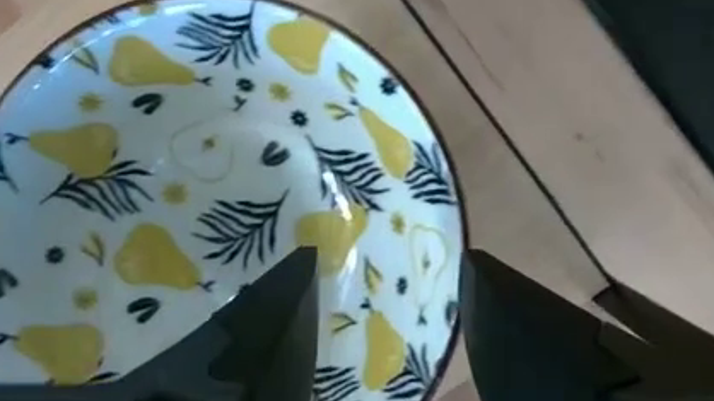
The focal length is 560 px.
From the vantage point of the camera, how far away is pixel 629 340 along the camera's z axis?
7.1cm

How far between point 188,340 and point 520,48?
7.40 inches

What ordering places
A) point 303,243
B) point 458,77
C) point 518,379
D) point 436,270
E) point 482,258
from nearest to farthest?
point 518,379, point 482,258, point 436,270, point 303,243, point 458,77

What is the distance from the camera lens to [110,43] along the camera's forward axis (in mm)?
117

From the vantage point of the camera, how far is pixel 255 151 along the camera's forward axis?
0.505 feet

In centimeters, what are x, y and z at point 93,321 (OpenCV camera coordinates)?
(-6.9, 3.2, 14.5)

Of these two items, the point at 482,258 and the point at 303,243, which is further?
the point at 303,243

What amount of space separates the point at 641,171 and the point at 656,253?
3.3 cm

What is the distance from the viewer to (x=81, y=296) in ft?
0.470

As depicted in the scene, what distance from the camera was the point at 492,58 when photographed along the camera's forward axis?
218mm

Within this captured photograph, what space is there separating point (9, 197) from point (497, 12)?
0.582 feet

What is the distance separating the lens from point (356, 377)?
14.0 centimetres

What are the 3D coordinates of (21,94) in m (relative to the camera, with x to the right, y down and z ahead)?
(-0.073, -0.023, 0.117)

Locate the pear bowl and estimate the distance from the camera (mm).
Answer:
[140, 195], 152 mm

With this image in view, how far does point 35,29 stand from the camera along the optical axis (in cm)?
20.8

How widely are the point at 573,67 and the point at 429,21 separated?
5.9 cm

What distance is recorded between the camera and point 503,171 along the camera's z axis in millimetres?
194

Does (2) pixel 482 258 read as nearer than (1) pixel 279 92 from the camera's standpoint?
Yes
